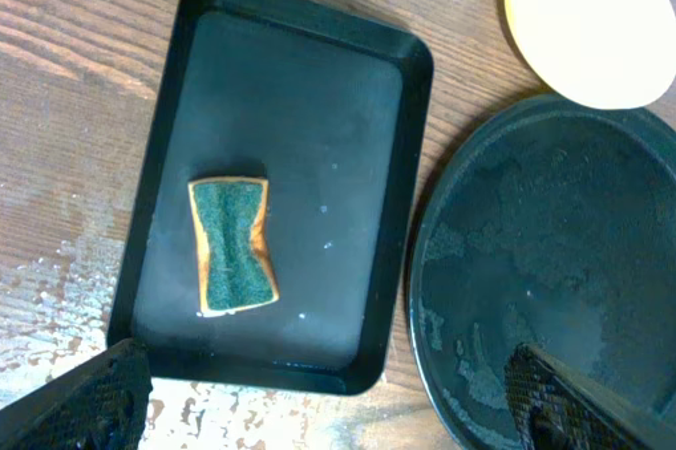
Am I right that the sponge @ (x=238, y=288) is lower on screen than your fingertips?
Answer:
No.
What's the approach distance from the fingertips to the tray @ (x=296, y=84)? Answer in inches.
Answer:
Approximately 10.9 in.
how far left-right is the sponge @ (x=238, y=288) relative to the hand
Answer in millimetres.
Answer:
Left by 61 mm.
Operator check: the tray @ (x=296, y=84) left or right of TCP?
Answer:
Left.
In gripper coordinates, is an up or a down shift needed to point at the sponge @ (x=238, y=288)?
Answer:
Down.
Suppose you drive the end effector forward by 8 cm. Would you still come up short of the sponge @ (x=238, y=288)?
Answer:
Yes.
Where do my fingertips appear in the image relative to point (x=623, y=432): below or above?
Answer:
Above.
